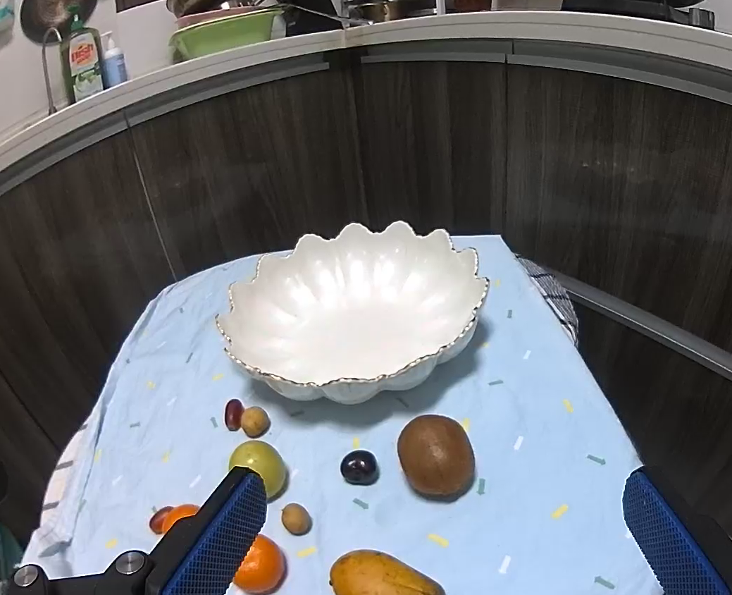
What depth does the camera see the kiwi at (436,457) at in m?
0.285 m.
Report the depth value at the bowl at (354,316). Answer in m.
0.509 m.
Are the camera and the point at (549,471) separated by more than 0.1 m? Answer yes or no.
Yes.
The mango at (387,591) — depth in m?
0.217 m.
